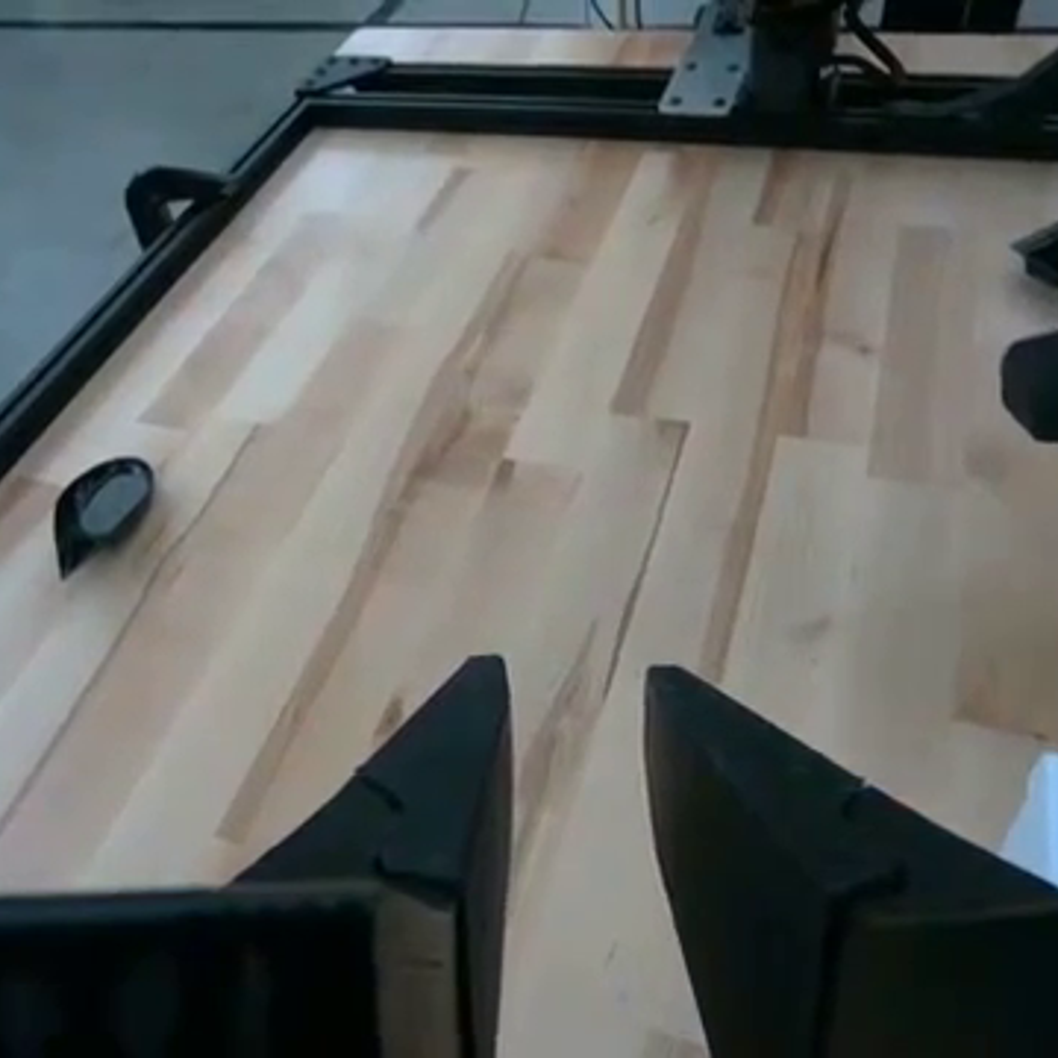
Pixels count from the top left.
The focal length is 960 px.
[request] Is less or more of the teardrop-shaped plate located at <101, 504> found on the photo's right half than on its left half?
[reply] less
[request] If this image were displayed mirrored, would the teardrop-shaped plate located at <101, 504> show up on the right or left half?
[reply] right
